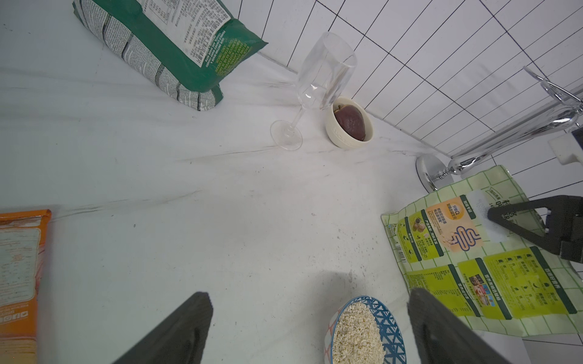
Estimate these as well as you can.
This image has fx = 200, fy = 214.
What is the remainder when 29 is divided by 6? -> The remainder is 5.
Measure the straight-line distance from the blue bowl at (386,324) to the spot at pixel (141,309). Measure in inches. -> 11.6
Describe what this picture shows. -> A gripper is over a white countertop with food packages, a stemmed glass and bowls on it, in front of a white tiled wall.
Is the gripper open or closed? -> The gripper is open.
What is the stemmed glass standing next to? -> It is next to a small white bowl holding a dark, rounded item.
